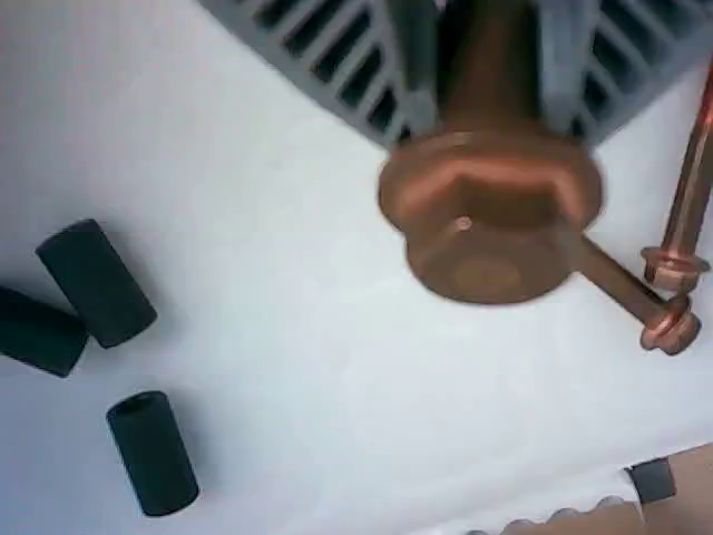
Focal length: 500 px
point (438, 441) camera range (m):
0.268
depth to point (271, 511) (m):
0.265
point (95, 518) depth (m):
0.267
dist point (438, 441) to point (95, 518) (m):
0.186
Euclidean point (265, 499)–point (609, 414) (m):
0.187
